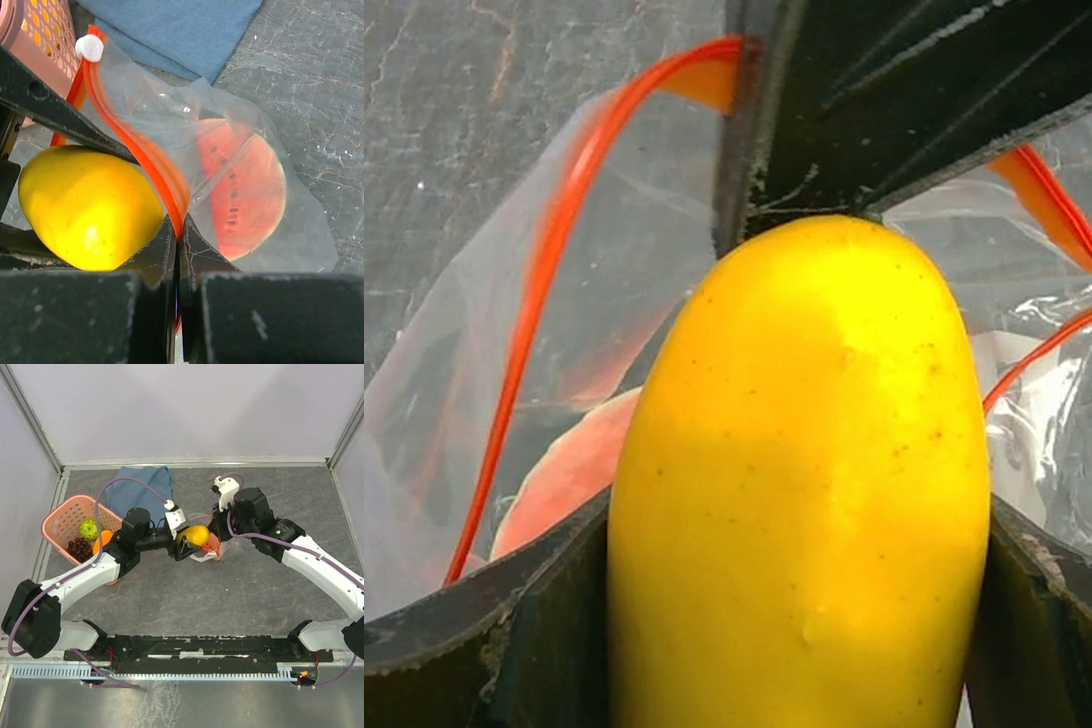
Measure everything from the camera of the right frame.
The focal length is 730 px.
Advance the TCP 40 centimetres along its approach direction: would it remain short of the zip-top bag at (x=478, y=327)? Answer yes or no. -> No
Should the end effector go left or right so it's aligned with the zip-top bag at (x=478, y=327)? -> My answer: left.
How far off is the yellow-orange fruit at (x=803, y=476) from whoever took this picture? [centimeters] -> The depth is 8.8 centimetres.
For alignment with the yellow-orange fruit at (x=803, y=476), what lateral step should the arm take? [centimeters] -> Estimate: 0.2 centimetres right.
